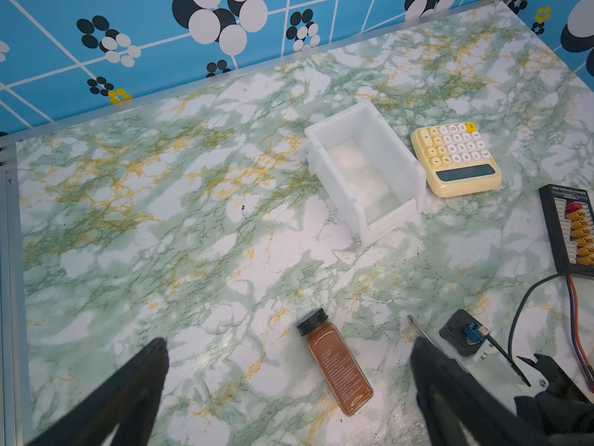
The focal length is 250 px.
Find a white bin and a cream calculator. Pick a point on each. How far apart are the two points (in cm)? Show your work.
White bin: at (370, 174), depth: about 43.9 cm
Cream calculator: at (451, 151), depth: about 43.3 cm
Gap in the image plane: about 14.4 cm
Depth gap = 43.9 - 43.3 = 0.6 cm
Straight-line distance = sqrt(gap in the image plane^2 + depth gap^2) = sqrt(14.4^2 + 0.6^2) = 14.4 cm
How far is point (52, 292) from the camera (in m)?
0.350
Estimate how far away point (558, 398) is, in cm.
23.3
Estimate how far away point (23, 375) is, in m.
0.318
